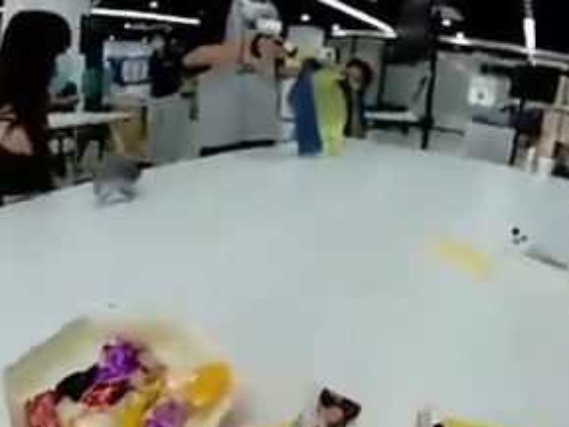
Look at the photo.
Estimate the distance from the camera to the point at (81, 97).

351.5cm

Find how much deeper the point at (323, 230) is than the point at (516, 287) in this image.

20.7cm

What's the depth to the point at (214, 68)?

143.7cm

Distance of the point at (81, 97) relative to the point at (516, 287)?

392.7cm

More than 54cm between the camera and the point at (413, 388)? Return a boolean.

false

